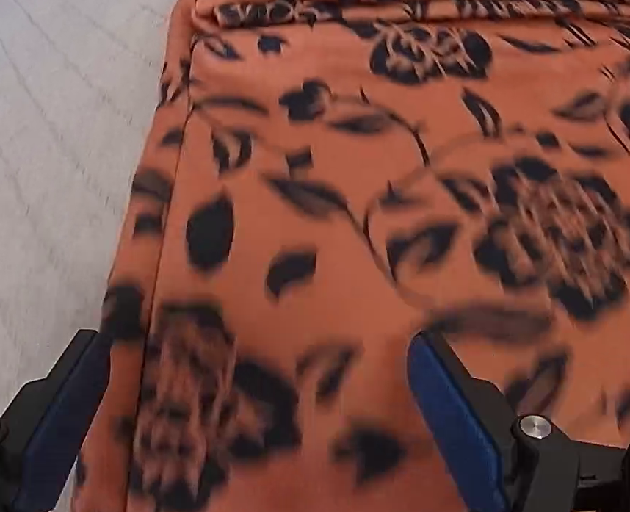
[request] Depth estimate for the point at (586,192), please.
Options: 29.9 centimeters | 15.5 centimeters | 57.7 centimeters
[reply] 15.5 centimeters
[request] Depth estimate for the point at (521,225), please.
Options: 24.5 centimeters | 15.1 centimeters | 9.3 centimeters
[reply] 15.1 centimeters
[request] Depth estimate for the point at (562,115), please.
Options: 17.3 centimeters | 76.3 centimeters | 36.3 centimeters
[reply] 17.3 centimeters
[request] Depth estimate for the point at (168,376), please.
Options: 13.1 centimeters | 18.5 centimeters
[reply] 13.1 centimeters
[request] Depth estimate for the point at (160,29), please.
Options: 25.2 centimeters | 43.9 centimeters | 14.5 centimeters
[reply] 25.2 centimeters
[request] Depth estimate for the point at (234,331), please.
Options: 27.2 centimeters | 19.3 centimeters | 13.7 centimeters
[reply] 13.7 centimeters
